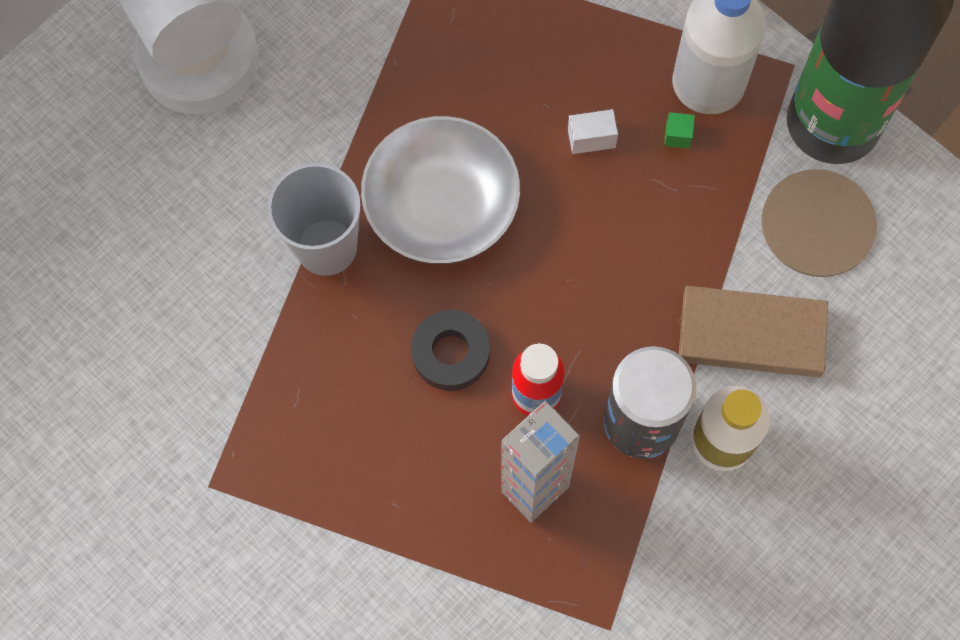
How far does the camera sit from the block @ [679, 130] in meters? About 1.37m.
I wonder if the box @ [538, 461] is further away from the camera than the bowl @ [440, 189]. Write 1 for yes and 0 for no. 0
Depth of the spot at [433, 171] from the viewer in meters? About 1.38m.
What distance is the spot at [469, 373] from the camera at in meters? About 1.31m.
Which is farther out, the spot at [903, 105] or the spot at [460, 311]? The spot at [903, 105].
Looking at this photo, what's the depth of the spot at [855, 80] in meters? About 1.23m.
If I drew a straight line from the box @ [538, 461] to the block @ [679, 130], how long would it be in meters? About 0.41m.
